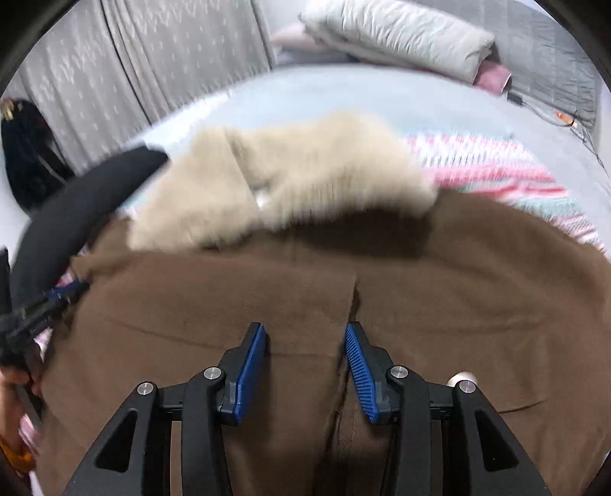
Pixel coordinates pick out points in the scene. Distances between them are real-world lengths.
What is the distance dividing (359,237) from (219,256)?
9.1 cm

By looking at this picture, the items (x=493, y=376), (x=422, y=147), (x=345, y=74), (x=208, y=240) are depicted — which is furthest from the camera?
(x=345, y=74)

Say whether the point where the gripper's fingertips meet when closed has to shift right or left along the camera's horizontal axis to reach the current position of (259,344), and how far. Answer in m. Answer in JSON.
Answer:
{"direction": "left", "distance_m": 0.021}

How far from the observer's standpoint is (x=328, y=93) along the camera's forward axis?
1.562 feet

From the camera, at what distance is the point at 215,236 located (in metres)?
0.16

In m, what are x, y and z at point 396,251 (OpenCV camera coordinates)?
(0.057, -0.009, 0.141)

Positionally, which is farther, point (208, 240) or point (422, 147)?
point (422, 147)

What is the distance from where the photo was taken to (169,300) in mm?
132

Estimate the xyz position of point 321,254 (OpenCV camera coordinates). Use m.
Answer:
(0.010, -0.008, 0.149)

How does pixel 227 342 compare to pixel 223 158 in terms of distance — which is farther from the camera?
pixel 223 158

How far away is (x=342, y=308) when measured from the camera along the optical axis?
0.381 ft

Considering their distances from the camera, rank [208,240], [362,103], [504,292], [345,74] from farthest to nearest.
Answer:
[345,74], [362,103], [208,240], [504,292]

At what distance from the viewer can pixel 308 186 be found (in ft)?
0.46

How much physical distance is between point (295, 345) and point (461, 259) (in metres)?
0.11

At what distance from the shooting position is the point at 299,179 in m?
0.15

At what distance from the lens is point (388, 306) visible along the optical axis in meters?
0.12

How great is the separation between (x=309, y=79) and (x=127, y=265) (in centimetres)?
83.6

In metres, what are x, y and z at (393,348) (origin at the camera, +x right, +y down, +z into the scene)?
(0.044, 0.041, 0.108)

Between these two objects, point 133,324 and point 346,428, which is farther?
point 133,324

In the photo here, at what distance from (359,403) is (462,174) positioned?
0.26m

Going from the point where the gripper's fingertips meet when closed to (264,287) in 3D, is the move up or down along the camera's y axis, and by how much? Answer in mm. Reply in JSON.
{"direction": "up", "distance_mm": 25}

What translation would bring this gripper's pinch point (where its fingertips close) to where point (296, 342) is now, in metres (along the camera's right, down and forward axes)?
(-0.006, 0.000, -0.019)

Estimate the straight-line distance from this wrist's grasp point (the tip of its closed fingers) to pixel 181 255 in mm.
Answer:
99

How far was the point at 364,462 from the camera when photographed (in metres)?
0.07

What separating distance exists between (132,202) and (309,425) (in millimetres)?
437

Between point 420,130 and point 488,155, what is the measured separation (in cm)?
11.3

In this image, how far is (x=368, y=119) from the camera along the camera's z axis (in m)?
0.16
